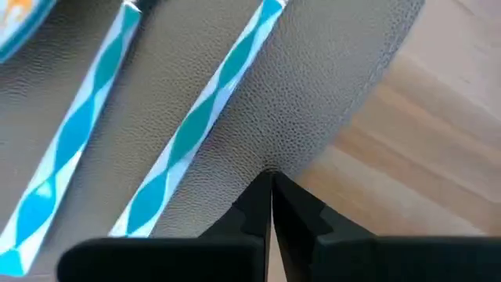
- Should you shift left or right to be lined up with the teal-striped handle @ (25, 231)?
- left
